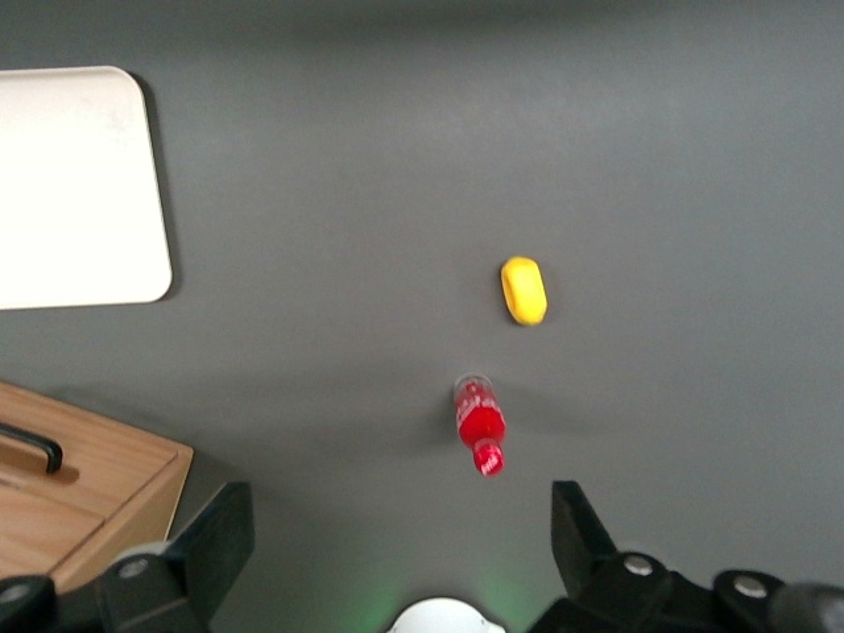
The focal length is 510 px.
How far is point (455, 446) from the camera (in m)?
0.68
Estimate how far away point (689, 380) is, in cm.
66.2
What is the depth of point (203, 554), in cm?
11.0
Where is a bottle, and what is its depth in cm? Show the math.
Pixel: (482, 427)
Edges: (458, 433), (501, 417)
Span in pixels = sqrt((501 - 458)^2 + (433 - 417)^2) = 46 px
Physical span: about 4.9 cm
Distance from the camera = focal length * physical span / span in pixels = 510 * 4.9 / 46 = 54.3 cm
